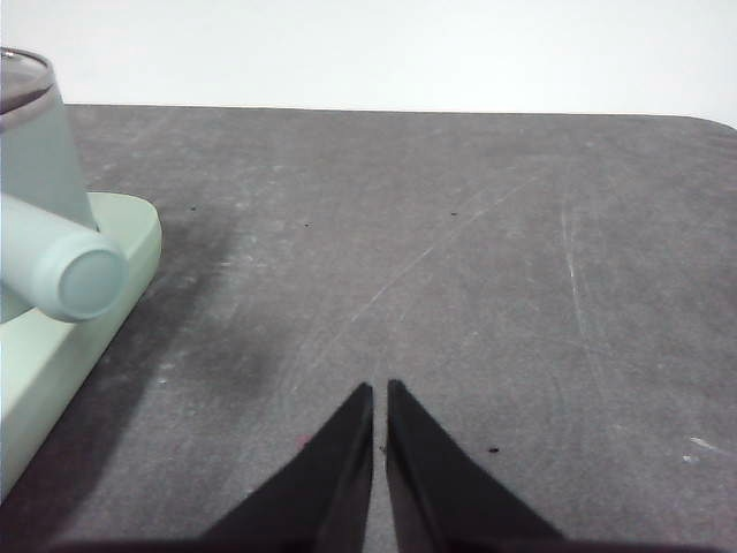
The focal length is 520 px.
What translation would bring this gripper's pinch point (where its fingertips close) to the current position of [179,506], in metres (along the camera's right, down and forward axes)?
(-0.085, 0.069, 0.098)

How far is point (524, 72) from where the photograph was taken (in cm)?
64.9

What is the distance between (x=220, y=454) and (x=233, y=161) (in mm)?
360

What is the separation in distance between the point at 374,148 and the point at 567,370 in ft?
1.17

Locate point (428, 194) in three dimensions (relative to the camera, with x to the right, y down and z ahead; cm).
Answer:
(4.7, -7.5, 47.8)

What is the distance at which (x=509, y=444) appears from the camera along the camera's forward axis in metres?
0.25

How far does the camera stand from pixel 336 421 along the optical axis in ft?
0.33

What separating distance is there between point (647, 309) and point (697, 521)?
0.15 metres

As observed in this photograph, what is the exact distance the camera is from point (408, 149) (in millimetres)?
570

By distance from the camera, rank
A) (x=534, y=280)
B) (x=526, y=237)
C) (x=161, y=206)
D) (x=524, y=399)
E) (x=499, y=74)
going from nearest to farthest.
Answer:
(x=524, y=399)
(x=534, y=280)
(x=526, y=237)
(x=161, y=206)
(x=499, y=74)

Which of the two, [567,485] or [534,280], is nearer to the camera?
[567,485]

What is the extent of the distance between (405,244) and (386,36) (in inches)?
13.87

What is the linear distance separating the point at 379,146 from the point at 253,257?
0.25 metres

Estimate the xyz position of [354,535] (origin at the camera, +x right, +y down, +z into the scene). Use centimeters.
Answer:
(-0.4, 4.7, 9.3)

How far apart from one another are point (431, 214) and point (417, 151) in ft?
0.49

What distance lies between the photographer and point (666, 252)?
399 mm

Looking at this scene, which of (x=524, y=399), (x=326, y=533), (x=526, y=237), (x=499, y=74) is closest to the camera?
(x=326, y=533)

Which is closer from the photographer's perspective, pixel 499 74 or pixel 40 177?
pixel 40 177

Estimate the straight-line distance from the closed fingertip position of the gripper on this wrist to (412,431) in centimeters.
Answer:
2.9

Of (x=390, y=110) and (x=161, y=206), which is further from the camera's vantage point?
(x=390, y=110)

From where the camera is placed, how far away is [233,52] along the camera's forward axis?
65.0 centimetres

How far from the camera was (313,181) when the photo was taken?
0.50m

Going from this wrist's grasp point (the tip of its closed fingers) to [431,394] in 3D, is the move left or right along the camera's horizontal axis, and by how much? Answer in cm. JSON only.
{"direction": "right", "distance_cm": 2.7}

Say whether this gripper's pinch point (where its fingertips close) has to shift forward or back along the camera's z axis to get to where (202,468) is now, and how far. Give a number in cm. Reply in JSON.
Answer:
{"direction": "forward", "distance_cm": 11.4}

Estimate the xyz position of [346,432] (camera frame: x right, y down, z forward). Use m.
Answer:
(-0.006, 0.029, 0.095)

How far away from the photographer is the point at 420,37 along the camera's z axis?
632mm

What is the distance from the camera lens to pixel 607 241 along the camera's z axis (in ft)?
1.35
